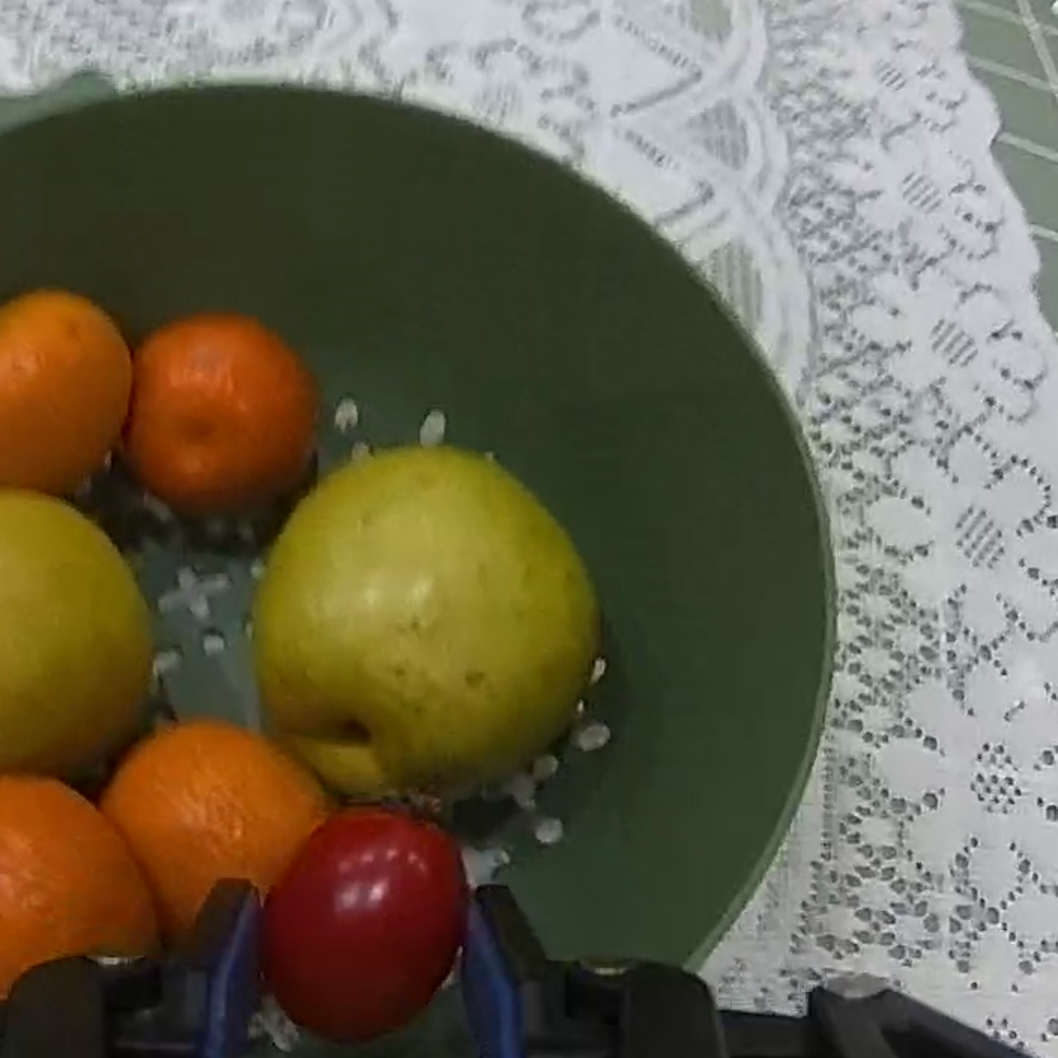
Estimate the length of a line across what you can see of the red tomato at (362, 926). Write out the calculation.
Physical size ≈ 3.0 cm
Endpoints: (314, 1031), (412, 818)
Apparent size = √((412 − 314)² + (1031 − 818)²) = 234 px
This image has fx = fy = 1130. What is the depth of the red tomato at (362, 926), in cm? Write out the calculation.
Depth = focal length × physical size / apparent size = 1130 × 3.0 / 234 = 14.5 cm
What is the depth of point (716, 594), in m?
0.19
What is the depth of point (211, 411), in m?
0.23
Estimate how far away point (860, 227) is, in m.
0.31
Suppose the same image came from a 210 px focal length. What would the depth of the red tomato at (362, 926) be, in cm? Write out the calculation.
Depth = focal length × physical size / apparent size = 210 × 3.0 / 234 = 2.7 cm
